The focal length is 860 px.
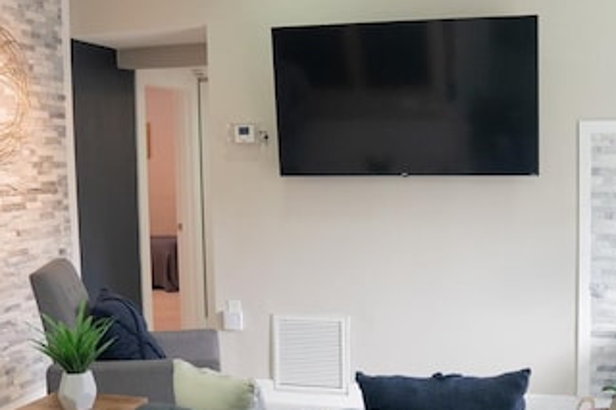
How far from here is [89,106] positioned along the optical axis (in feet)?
19.9

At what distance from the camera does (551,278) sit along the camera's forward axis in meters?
4.94

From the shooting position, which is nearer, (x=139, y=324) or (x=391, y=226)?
(x=139, y=324)

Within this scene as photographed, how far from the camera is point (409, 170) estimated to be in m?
5.02

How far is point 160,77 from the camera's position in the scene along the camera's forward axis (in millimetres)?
6627

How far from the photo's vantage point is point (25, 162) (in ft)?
17.8

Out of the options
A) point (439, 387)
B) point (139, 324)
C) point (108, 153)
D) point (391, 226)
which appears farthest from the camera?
point (108, 153)

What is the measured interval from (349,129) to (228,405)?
2528 millimetres

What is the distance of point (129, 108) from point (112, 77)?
10.7 inches

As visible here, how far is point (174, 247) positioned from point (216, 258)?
329cm

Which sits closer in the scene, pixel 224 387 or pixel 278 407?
pixel 224 387

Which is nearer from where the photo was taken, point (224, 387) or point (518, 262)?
point (224, 387)

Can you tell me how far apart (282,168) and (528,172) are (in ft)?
4.87

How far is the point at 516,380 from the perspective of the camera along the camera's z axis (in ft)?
8.72

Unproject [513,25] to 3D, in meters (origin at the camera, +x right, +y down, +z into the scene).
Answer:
(1.13, -0.98, 4.72)

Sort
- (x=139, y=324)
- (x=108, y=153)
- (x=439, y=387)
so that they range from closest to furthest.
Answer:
(x=439, y=387), (x=139, y=324), (x=108, y=153)

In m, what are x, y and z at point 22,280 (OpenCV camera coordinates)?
(-1.73, 0.46, 5.40)

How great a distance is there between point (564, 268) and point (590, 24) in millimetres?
1394

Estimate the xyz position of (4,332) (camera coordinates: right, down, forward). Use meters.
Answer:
(-1.78, 0.76, 5.25)

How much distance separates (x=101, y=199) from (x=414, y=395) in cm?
391

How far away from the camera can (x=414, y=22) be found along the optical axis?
4.90 meters

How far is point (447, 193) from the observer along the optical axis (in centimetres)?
509

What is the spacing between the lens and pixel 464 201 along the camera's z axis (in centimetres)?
506
